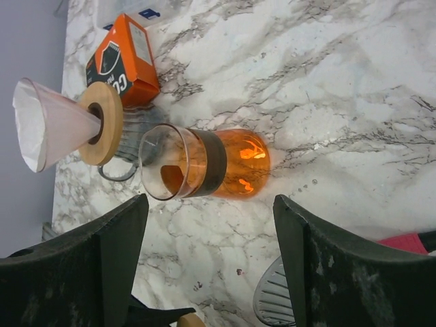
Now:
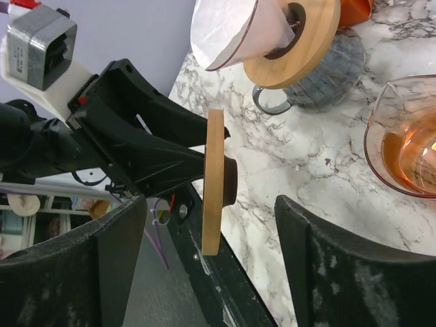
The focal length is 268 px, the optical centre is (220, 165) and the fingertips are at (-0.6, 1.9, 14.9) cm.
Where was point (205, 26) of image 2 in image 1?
[32, 140]
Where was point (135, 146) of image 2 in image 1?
out of view
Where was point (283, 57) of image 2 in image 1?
[99, 140]
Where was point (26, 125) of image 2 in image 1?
out of view
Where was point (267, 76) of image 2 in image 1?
[95, 157]
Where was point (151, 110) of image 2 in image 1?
out of view
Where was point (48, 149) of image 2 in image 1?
out of view
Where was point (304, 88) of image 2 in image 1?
[131, 153]
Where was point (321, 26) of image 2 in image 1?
[111, 113]
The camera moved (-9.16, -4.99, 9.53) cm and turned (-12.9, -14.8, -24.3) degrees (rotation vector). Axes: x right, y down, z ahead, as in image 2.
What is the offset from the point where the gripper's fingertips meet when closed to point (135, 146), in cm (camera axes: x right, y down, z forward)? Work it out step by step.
In image 1: out of view, so can't triangulate
Estimated depth ~ 20.5 cm
Right of the camera = (x - centre x) * depth / focal length = (135 - 220) * 20.5 / 268 = -6.5 cm
Down from the camera = (y - centre y) * depth / focal length = (146 - 165) * 20.5 / 268 = -1.5 cm
Offset = (right, down, depth) - fingertips = (-6.5, -1.5, 20.5) - (-0.6, 1.9, 14.9) = (-5.9, -3.4, 5.6) cm
Would the fingertips close on that exact spot? no
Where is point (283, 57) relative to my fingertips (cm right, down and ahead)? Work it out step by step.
In image 1: (99, 140)
Lens distortion: small
Corrected for the turn = (99, 140) rotated by (12.9, 14.8, 24.3) degrees = (201, 48)
Disparity in x = 201 - 283 = -82 px
Pixels from centre = 201 - 220 = -19 px
Depth = (focal length * move right - pixels from centre * move ahead) / disparity = (268 * (-9.16) - (-19) * 9.53) / (-82) = (-2454.88 - (-181.07)) / (-82) = -2273.81 / (-82) = 27.7 cm
Right of the camera = (x - centre x) * depth / focal length = (283 - 220) * 27.7 / 268 = 6.5 cm
Down from the camera = (y - centre y) * depth / focal length = (57 - 165) * 27.7 / 268 = -11.2 cm
Offset = (right, down, depth) - fingertips = (6.5, -11.2, 27.7) - (-0.6, 1.9, 14.9) = (7.1, -13.1, 12.8) cm
Would the fingertips close on that exact spot? no
